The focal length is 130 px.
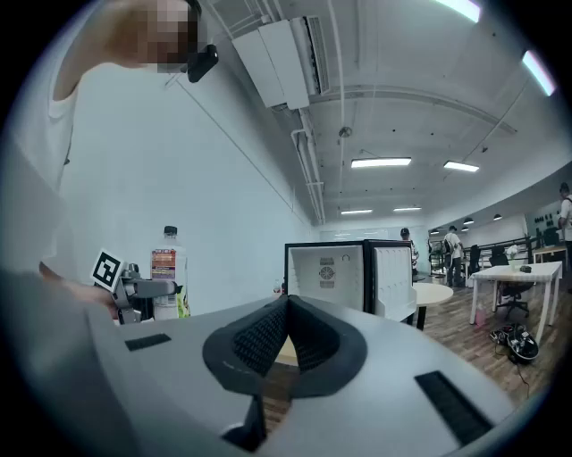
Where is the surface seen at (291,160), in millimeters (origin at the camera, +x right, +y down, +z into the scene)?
(110, -1658, 3064)

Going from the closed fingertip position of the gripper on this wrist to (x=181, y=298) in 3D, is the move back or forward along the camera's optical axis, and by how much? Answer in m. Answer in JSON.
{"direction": "forward", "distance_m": 0.114}

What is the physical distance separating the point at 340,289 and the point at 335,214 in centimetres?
531.8

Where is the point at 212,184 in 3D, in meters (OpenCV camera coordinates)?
(-0.532, -0.313, 0.860)

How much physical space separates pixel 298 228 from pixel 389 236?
4242 mm

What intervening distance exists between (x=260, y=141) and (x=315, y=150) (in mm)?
1149

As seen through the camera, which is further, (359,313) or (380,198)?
(380,198)

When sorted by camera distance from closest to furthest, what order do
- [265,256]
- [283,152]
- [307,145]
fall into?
[265,256] → [307,145] → [283,152]

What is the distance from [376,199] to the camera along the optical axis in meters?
4.98

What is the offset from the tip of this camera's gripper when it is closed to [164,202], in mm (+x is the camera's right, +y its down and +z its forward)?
(-614, -187, 433)

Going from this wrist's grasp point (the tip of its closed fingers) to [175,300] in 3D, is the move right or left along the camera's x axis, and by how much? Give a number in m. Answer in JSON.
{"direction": "left", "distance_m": 0.219}

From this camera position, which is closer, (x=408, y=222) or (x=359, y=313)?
(x=359, y=313)

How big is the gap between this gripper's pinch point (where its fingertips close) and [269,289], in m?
1.70

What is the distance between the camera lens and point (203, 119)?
2.346ft

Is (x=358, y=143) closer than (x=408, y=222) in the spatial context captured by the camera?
Yes

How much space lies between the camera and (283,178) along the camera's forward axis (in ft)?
7.97

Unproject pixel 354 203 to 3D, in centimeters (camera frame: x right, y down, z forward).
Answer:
(283.5, -107.3, 530.6)

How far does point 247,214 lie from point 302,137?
1.54 m

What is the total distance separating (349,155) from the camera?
313.8 centimetres

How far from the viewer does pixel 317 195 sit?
11.857 feet

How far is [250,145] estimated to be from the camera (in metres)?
1.35

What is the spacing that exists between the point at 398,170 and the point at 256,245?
4.67m

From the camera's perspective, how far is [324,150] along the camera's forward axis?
304.8cm

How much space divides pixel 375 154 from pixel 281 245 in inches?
133.68

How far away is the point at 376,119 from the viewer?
1.95 meters

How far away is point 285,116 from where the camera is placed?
2059mm

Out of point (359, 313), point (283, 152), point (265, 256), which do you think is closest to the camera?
point (359, 313)
